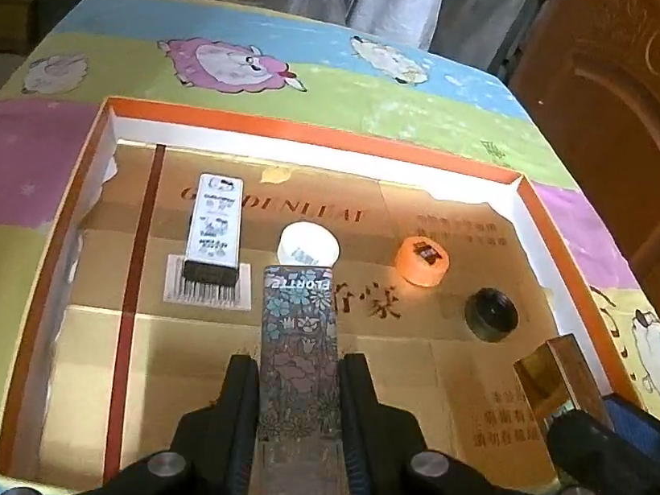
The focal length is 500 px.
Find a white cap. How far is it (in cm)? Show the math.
Pixel: (309, 245)
Edges: (278, 242), (338, 246)
Span in the image = √((338 − 278)² + (246 − 242)²) = 60 px
Real span ≈ 3.1 cm
Distance from the camera = focal length × real span ÷ span in the image = 500 × 3.1 ÷ 60 = 25.8 cm
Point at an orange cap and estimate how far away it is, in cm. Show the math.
Pixel: (422, 260)
Edges: (396, 251), (446, 272)
Span in the image = √((446 − 396)² + (272 − 251)²) = 54 px
Real span ≈ 3.0 cm
Distance from the camera = focal length × real span ÷ span in the image = 500 × 3.0 ÷ 54 = 27.8 cm
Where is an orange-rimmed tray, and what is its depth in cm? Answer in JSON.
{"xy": [307, 133], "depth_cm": 30.8}
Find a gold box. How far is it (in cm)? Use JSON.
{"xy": [556, 370], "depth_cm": 13.8}
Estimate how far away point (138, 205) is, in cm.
25.8
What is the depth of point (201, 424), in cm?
9.2
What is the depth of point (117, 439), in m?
0.172
